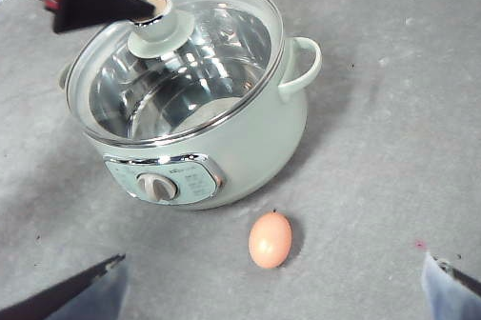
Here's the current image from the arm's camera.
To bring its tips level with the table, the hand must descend 278 millimetres.
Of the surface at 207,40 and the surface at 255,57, the surface at 207,40 is higher.
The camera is 402 millimetres above the table.
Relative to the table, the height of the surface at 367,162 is 0 millimetres.
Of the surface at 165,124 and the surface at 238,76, the surface at 165,124 is lower.
